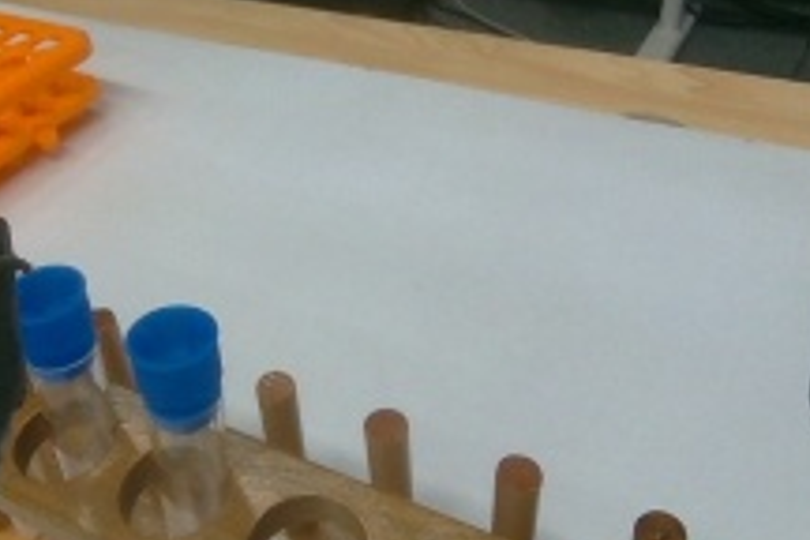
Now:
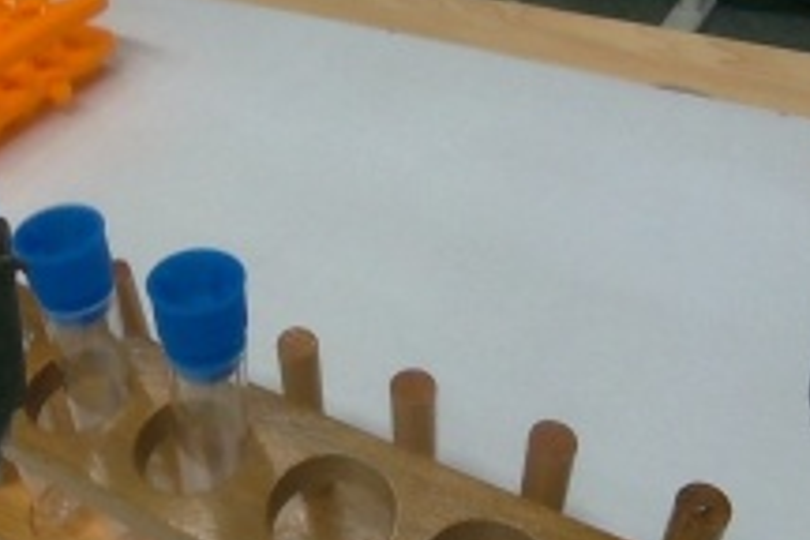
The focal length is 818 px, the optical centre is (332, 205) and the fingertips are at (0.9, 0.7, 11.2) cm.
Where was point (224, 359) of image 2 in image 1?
[201, 410]
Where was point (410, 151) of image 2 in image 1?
[388, 190]
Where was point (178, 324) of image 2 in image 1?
[156, 379]
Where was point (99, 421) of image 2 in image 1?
[86, 469]
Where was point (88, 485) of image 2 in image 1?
[76, 532]
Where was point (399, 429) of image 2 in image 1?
[374, 467]
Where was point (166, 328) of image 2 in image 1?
[145, 382]
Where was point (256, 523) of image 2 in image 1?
out of view
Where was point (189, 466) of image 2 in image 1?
[172, 511]
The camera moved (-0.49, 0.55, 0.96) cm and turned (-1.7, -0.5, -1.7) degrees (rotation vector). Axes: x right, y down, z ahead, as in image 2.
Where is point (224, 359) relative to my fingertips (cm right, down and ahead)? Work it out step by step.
Match in image 1: (201, 410)
Lens distortion: small
Without the rotation = (201, 410) rotated by (1.7, 0.5, 1.7) degrees = (204, 380)
Disparity in y = 380 - 359 = 21 px
Pixels from centre = 380 - 205 = 175 px
Depth = (focal length * move down - pixels from centre * move ahead) / disparity = (818 * 0.55 - 175 * 0.96) / 21 = (449.9 - 168) / 21 = 281.9 / 21 = 13.4 cm
Right of the camera = (x - centre x) * depth / focal length = (224 - 332) * 13.4 / 818 = -1.8 cm
Down from the camera = (y - centre y) * depth / focal length = (359 - 205) * 13.4 / 818 = 2.5 cm
Offset = (right, down, depth) - fingertips = (-1.8, 2.5, 13.4) - (0.9, 0.7, 11.2) = (-2.7, 1.8, 2.2) cm
Between the fingers? no
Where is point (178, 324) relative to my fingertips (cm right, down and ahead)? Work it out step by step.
Match in image 1: (156, 379)
Lens distortion: small
Without the rotation = (156, 379) rotated by (1.7, 0.5, 1.7) degrees = (160, 348)
Disparity in y = 348 - 324 = 24 px
Pixels from centre = 348 - 205 = 143 px
Depth = (focal length * move down - pixels from centre * move ahead) / disparity = (818 * 0.55 - 143 * 0.96) / 24 = (449.9 - 137.28) / 24 = 312.62 / 24 = 13.0 cm
Right of the camera = (x - centre x) * depth / focal length = (178 - 332) * 13.0 / 818 = -2.4 cm
Down from the camera = (y - centre y) * depth / focal length = (324 - 205) * 13.0 / 818 = 1.9 cm
Offset = (right, down, depth) - fingertips = (-2.4, 1.9, 13.0) - (0.9, 0.7, 11.2) = (-3.3, 1.2, 1.8) cm
Between the fingers? maybe
